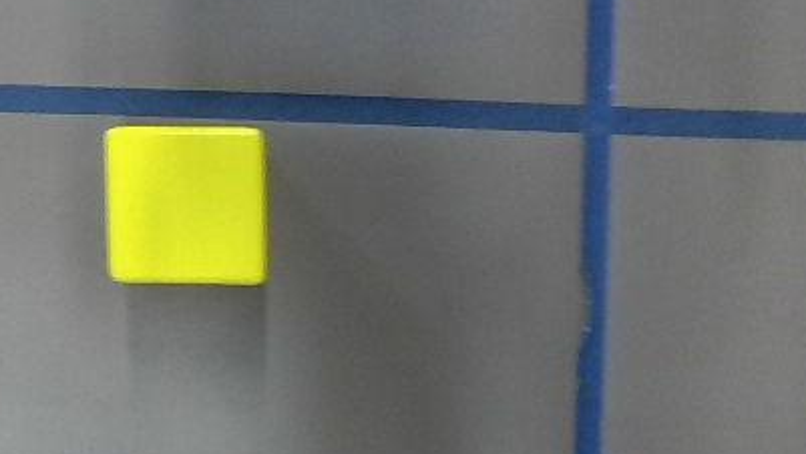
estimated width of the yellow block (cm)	4.9
